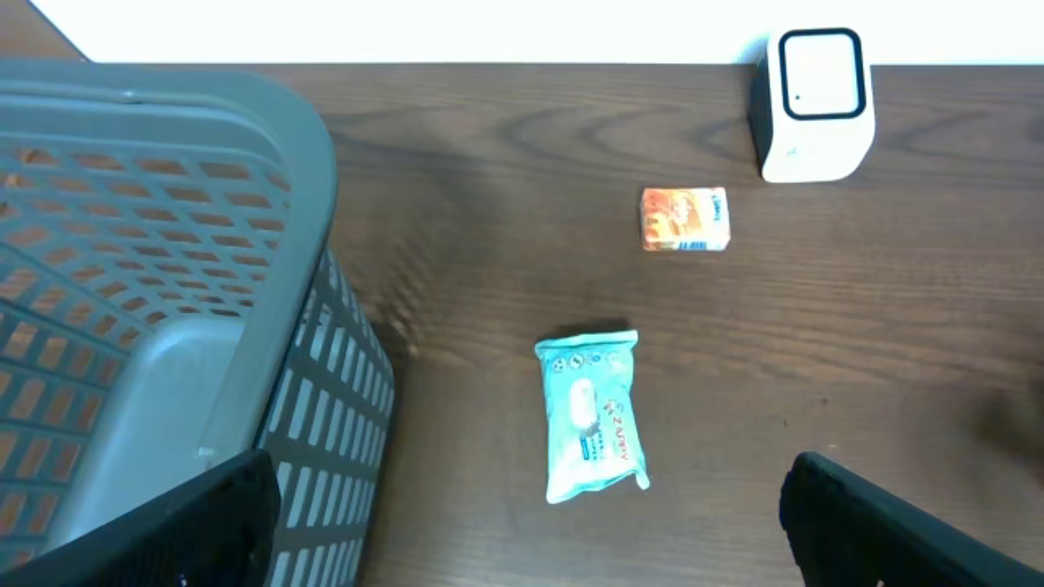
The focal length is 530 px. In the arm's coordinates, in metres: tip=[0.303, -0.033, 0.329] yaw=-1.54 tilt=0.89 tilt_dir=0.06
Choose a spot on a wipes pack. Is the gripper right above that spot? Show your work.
Wipes pack: pixel (596, 455)
Where the gripper would land: (538, 527)
Error right in the picture ≈ 0.043 m
Error up in the picture ≈ 0.048 m
Picture right, in the arm's axes = (cos(yaw), sin(yaw)) = (cos(-1.54), sin(-1.54)) = (0.031, -1.000)
Picture up, in the arm's axes = (-sin(yaw), cos(yaw)) = (1.000, 0.031)
Move = error right × picture right + error up × picture up = 0.043 × (0.031, -1.000) + 0.048 × (1.000, 0.031) = (0.049, -0.042) m
Goal = tip + move = (0.303, -0.033) + (0.049, -0.042) = (0.352, -0.075) m
Distance to move = √(0.049² + (-0.042)²) = 0.065 m
Lined up (within 0.02 m)? 0.065 ≥ 0.02, so no
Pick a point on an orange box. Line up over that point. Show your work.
Orange box: pixel (682, 211)
Where the gripper would land: (538, 527)
Error right in the picture ≈ 0.132 m
Error up in the picture ≈ 0.260 m
Picture right, in the arm's axes = (cos(yaw), sin(yaw)) = (cos(-1.54), sin(-1.54)) = (0.031, -1.000)
Picture up, in the arm's axes = (-sin(yaw), cos(yaw)) = (1.000, 0.031)
Move = error right × picture right + error up × picture up = 0.132 × (0.031, -1.000) + 0.260 × (1.000, 0.031) = (0.264, -0.124) m
Goal = tip + move = (0.303, -0.033) + (0.264, -0.124) = (0.567, -0.157) m
Distance to move = √(0.264² + (-0.124)²) = 0.292 m
Lined up already (within 0.02 m)? 0.292 ≥ 0.02, so no
